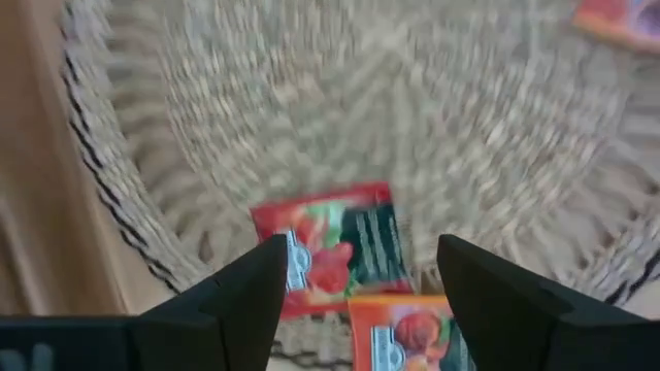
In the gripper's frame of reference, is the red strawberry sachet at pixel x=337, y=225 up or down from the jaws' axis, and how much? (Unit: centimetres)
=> Go 2.8 centimetres down.
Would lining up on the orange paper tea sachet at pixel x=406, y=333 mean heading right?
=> Yes
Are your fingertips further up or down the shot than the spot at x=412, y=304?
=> The fingertips are further up in the shot.
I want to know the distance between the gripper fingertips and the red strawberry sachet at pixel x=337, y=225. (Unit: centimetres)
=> Estimated at 7.4 centimetres.
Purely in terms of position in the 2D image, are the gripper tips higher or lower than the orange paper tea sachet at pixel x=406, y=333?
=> The gripper tips are higher in the 2D image.
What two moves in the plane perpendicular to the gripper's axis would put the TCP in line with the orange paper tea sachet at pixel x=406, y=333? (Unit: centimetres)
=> You'd move 3.0 centimetres right and 8.0 centimetres down.
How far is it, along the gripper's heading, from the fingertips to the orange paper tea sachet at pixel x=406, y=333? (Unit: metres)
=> About 0.044 metres along the axis.
